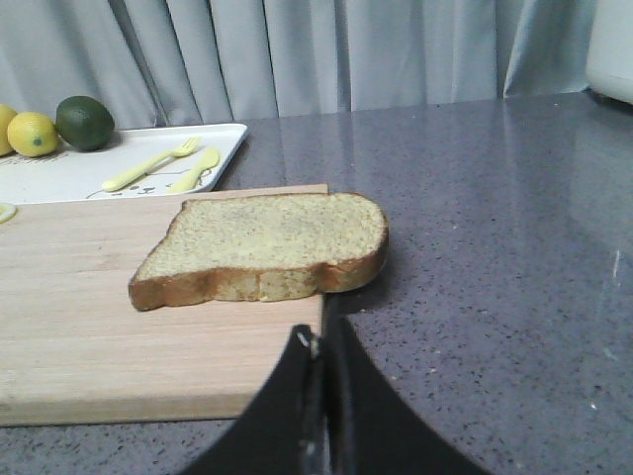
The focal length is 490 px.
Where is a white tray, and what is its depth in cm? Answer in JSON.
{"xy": [59, 178], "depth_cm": 54.6}
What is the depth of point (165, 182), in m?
0.50
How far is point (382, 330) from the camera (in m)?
0.26
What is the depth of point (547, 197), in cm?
39.5
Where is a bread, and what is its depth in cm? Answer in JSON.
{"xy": [265, 246], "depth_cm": 28.3}
